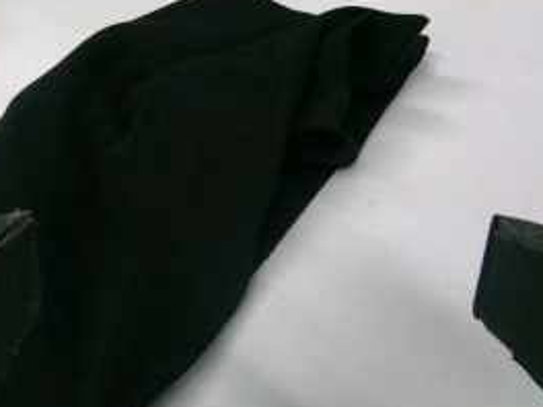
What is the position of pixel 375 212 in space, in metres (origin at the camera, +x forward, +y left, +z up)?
(0.208, -0.045, -0.004)

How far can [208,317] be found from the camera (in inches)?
6.90

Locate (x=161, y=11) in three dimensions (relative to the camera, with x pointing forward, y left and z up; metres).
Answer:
(0.296, 0.076, 0.132)

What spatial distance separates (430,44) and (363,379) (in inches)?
8.22

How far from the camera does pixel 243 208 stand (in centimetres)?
20.4

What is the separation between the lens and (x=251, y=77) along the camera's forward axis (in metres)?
0.21

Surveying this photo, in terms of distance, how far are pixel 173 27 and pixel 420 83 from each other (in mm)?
148

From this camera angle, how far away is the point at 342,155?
217 millimetres

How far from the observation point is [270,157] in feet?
0.66

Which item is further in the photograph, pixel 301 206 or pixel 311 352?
pixel 301 206

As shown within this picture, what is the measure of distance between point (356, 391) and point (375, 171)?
10.3 cm

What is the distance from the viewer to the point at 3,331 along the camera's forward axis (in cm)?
6.8

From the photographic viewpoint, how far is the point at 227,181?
8.22 inches

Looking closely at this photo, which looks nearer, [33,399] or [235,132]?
[33,399]

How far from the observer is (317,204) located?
212mm

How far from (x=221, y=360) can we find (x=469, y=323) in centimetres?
9.3

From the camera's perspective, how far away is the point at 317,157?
0.21m

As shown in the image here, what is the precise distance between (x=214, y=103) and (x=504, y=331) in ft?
0.51

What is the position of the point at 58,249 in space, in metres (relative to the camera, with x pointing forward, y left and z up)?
(0.189, 0.095, -0.021)

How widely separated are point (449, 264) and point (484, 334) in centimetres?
2.9

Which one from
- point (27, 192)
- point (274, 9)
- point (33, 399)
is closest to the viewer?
point (33, 399)

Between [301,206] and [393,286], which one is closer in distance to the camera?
[393,286]

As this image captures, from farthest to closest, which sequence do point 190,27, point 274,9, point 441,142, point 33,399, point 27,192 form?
1. point 274,9
2. point 190,27
3. point 441,142
4. point 27,192
5. point 33,399
